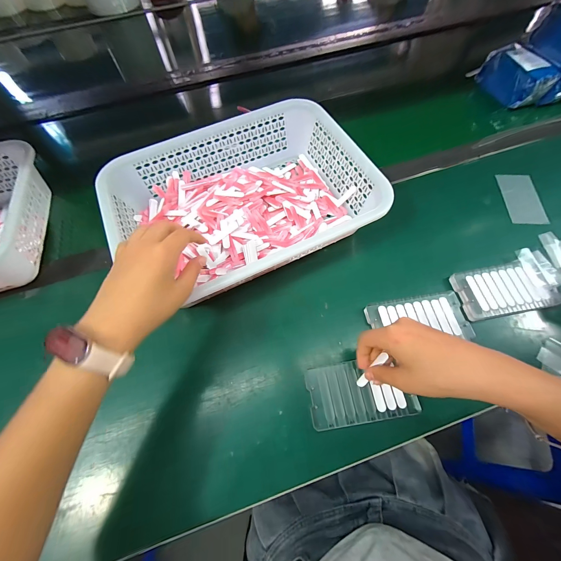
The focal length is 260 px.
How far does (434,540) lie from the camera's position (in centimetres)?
33.9

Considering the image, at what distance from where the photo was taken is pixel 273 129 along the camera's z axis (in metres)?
0.438

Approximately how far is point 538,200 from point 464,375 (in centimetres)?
40.0

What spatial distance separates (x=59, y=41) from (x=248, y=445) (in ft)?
4.525

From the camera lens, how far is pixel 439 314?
0.336 meters

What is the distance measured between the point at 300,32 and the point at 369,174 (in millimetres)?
1861

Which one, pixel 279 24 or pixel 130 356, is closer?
pixel 130 356

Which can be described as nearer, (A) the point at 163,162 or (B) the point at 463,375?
(B) the point at 463,375

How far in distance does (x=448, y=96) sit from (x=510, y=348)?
0.599 meters

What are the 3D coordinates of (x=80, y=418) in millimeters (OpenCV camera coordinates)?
(-156, 108, 201)

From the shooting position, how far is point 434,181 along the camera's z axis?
1.466 feet

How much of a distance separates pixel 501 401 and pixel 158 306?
291 mm

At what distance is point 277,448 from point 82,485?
0.233 m

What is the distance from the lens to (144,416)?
12.33 inches

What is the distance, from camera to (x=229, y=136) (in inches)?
16.51

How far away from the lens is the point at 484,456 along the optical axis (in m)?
0.690

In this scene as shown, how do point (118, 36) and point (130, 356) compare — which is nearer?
point (130, 356)

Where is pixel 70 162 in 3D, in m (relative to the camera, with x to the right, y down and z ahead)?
(-0.961, -0.540, 1.176)

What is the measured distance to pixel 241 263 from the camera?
0.363 meters

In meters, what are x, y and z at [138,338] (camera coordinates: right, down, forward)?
(-0.121, 0.050, 0.219)

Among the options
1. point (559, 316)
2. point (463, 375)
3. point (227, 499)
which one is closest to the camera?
point (463, 375)

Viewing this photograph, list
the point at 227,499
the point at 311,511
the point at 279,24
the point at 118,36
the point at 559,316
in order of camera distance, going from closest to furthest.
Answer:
the point at 227,499 → the point at 559,316 → the point at 311,511 → the point at 118,36 → the point at 279,24

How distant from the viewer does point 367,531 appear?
0.338 metres
